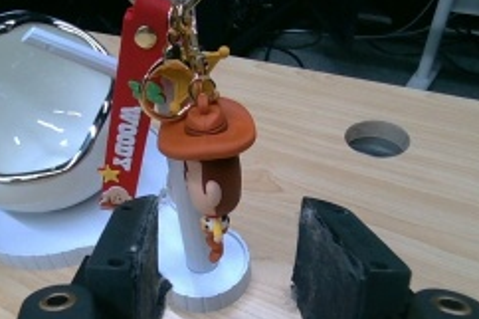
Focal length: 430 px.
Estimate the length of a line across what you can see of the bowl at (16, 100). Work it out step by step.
Actual size ≈ 12.7 cm
Edges: (19, 12), (19, 211)
Size in pixels = 211 - 12 = 199 px
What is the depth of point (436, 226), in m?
0.281
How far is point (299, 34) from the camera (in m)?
1.867
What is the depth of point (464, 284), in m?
0.250
